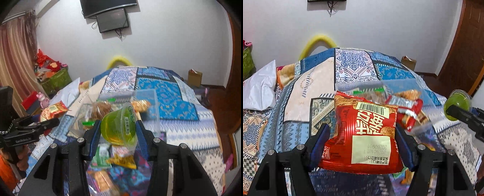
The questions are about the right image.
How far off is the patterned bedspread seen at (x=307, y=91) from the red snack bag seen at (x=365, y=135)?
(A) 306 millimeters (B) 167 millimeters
A
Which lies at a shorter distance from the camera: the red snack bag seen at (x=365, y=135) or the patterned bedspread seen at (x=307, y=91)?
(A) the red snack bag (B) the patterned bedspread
A
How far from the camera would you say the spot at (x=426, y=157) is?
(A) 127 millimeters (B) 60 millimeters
B
